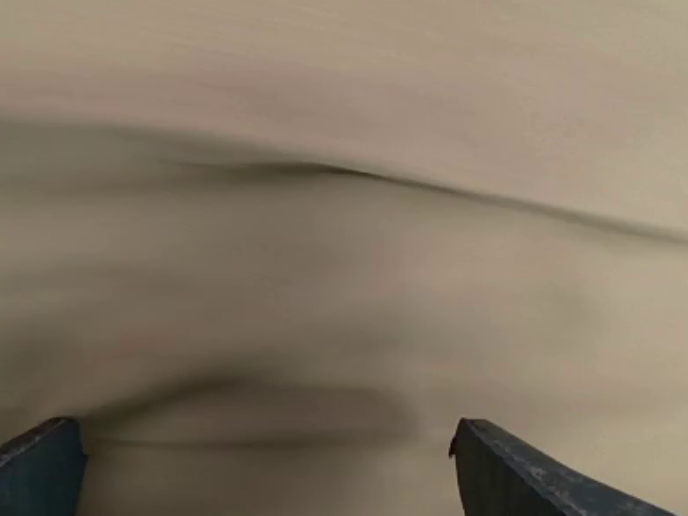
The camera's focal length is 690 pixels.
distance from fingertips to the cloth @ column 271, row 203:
5.1 centimetres
